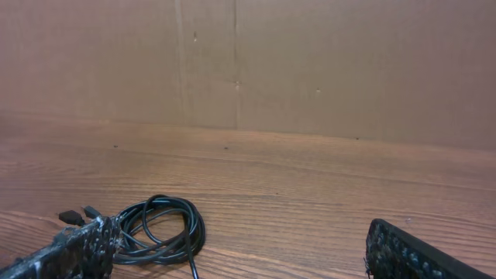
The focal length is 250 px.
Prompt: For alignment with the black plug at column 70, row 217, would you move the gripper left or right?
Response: left

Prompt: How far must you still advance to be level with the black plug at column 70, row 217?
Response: approx. 21 centimeters

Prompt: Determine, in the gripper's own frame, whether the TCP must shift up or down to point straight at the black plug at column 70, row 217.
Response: down

